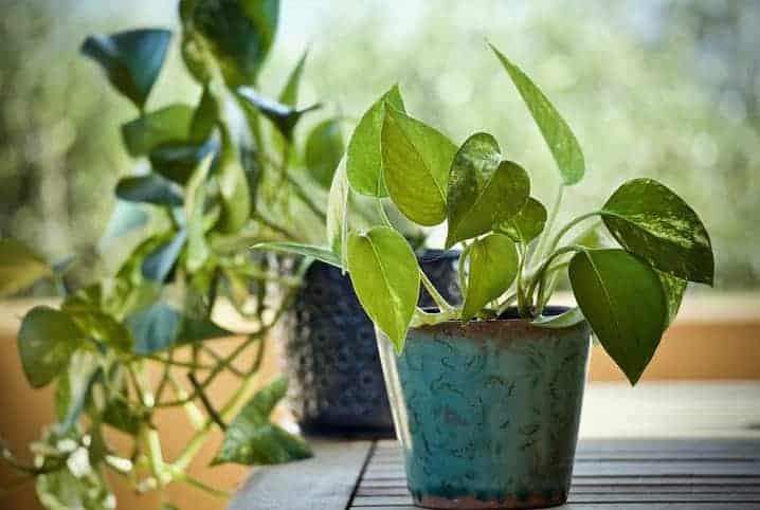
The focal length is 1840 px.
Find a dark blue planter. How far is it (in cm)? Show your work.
Location: (344, 352)
Edge pixels: (306, 431), (429, 251)
Apparent size = √((429 − 306)² + (431 − 251)²) = 218 px
Real size ≈ 16.7 cm
Distance = focal length × real size ÷ apparent size = 1840 × 16.7 ÷ 218 = 141.0 cm
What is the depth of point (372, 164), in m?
1.038
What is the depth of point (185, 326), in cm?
136.8
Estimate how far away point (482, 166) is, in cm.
98.6
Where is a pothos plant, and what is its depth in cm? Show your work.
Location: (509, 234)
Edge pixels: (335, 186), (709, 281)
Apparent size = √((709 − 335)² + (281 − 186)²) = 386 px
Real size ≈ 21.3 cm
Distance = focal length × real size ÷ apparent size = 1840 × 21.3 ÷ 386 = 101.5 cm
